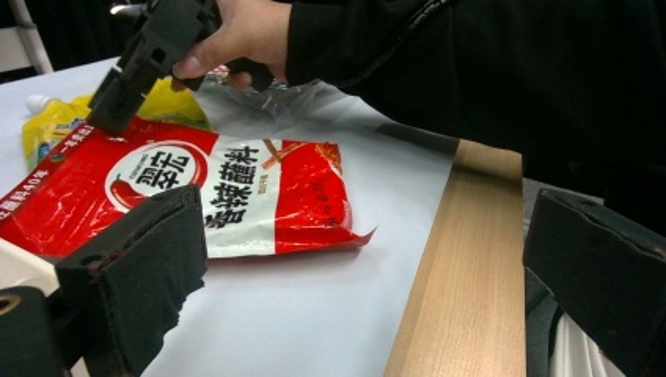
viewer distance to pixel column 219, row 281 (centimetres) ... 20.0
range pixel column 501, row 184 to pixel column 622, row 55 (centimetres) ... 15.2
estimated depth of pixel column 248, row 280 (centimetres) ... 20.3
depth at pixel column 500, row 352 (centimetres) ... 19.9
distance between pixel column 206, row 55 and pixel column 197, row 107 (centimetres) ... 10.4
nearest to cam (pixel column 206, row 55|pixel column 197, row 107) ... pixel column 206, row 55
